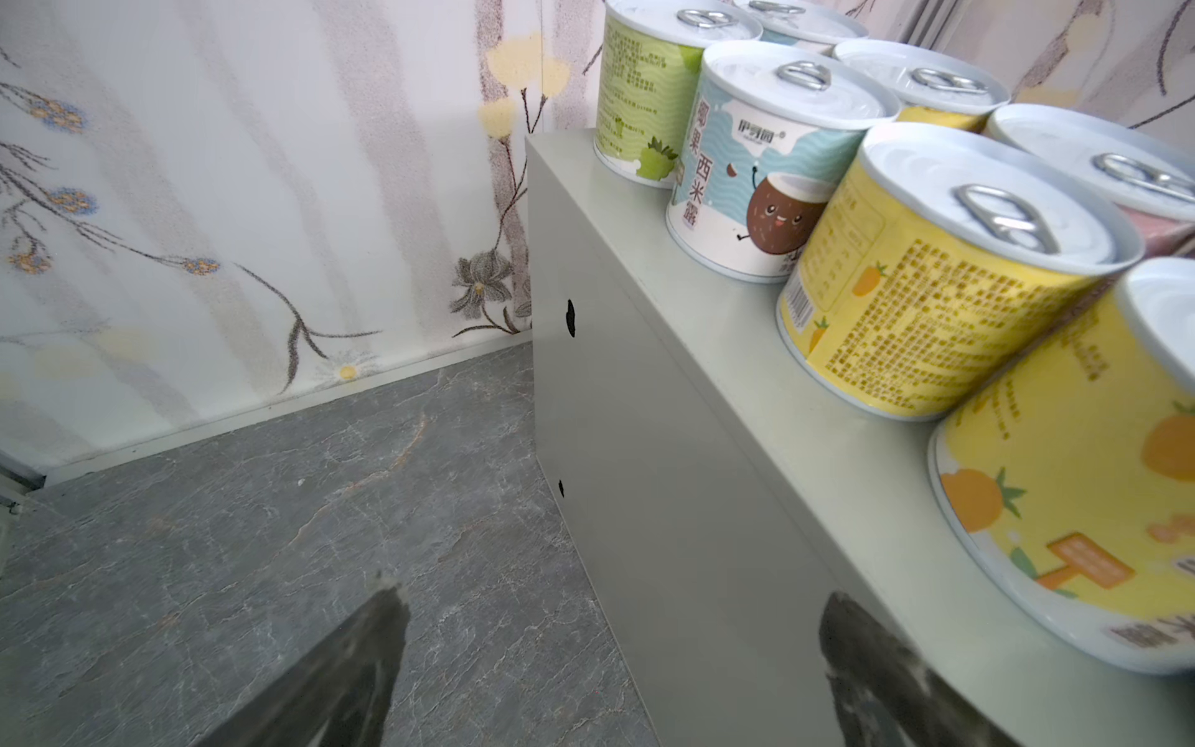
Measured end to end, the yellow can located at (960, 239) is approximately 9.2 cm.
distance from the green-labelled can located at (657, 32) to the yellow can located at (960, 239) is roughly 14.1 cm
